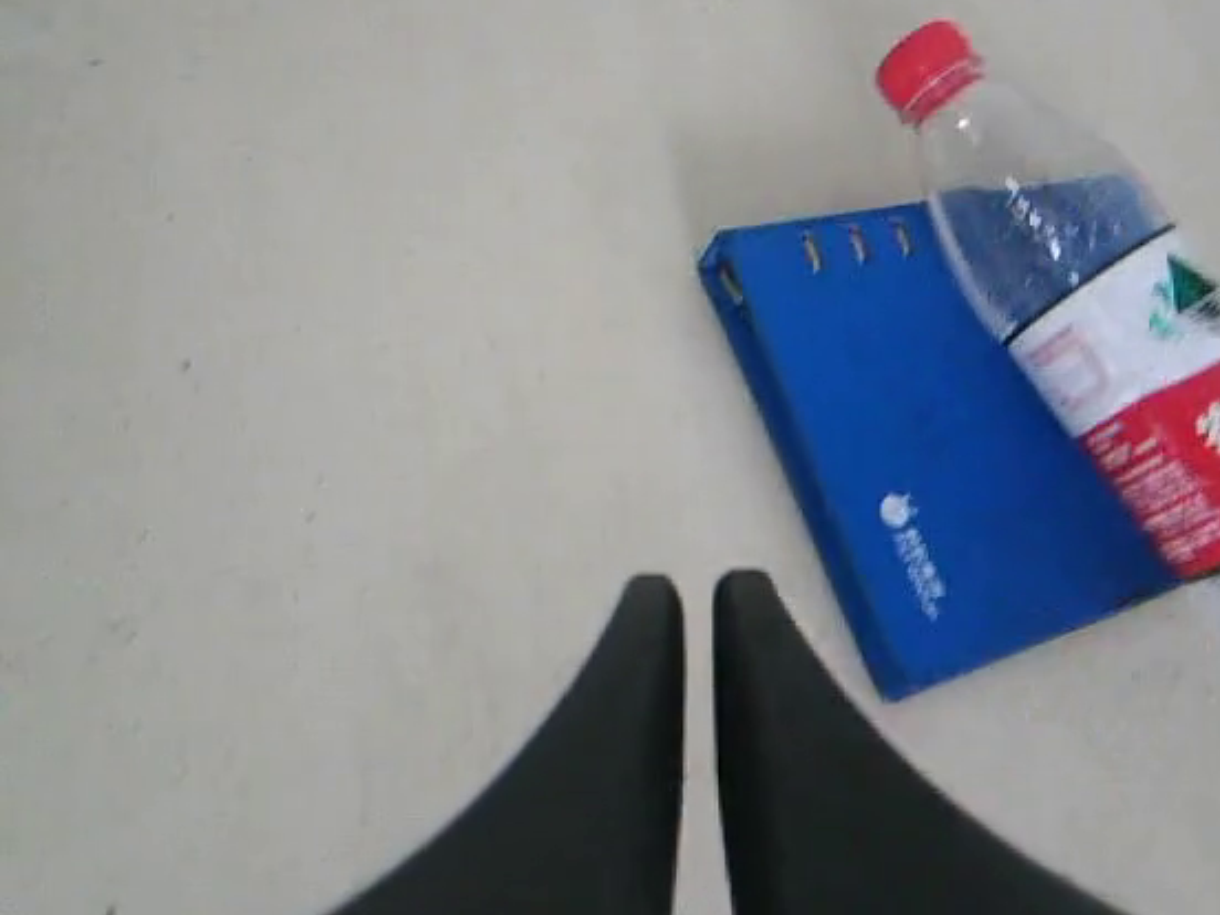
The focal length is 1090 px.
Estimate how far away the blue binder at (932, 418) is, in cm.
36.0
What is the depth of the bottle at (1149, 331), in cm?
29.8
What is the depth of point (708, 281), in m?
0.373
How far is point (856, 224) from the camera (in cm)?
38.3
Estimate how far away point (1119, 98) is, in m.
0.511
